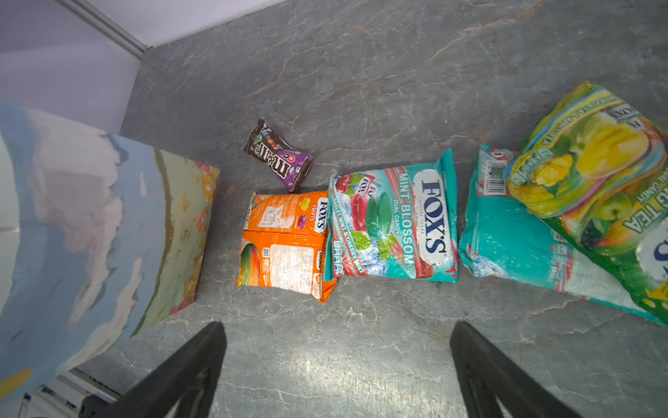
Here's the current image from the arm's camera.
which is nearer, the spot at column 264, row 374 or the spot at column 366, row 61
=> spot at column 264, row 374
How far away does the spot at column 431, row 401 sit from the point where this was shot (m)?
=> 0.240
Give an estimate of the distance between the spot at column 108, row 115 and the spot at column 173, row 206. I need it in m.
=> 0.558
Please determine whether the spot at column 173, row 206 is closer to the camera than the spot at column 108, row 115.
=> Yes
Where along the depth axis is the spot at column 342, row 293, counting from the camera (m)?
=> 0.297
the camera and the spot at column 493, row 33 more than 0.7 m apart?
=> No
